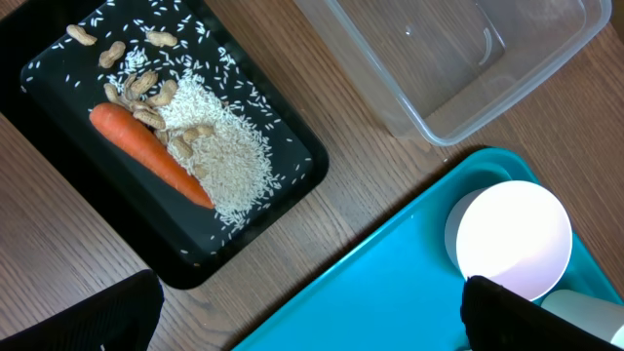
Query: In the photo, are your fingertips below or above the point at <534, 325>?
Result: Above.
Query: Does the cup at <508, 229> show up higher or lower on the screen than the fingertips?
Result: Higher.
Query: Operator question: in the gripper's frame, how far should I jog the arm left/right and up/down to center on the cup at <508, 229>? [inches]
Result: 8 inches right, 5 inches down.
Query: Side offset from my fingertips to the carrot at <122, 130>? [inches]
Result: 7 inches left.
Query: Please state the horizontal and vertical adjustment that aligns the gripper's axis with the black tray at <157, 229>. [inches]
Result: 6 inches left, 4 inches down.
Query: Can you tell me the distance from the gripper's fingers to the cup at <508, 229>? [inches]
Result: 12 inches.
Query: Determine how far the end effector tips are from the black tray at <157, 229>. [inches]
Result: 10 inches.
